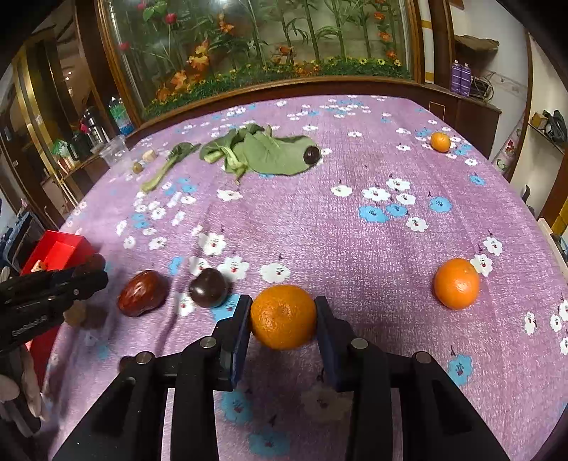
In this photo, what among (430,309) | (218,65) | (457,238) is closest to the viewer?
(430,309)

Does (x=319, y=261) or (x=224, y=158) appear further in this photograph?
(x=224, y=158)

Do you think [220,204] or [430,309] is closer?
[430,309]

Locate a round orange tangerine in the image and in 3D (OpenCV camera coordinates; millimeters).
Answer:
[283, 316], at (1, 35, 101)

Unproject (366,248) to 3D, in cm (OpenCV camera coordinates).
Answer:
(6.5, 0.2, 15.8)

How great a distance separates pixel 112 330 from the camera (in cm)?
14.3

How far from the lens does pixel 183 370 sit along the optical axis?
0.06m

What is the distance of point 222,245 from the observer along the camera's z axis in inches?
7.24

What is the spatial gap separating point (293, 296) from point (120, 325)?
0.16m

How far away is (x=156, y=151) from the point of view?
438 millimetres

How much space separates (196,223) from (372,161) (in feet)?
0.71

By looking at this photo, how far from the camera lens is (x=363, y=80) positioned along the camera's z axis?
2.832 ft

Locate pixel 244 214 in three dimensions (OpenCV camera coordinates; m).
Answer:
(-0.035, -0.030, 0.206)

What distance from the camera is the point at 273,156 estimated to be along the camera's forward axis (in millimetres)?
270

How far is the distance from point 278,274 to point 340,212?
80 millimetres

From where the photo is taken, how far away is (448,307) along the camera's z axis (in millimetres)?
109

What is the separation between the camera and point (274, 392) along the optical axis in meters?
0.10

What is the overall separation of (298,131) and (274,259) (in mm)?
265
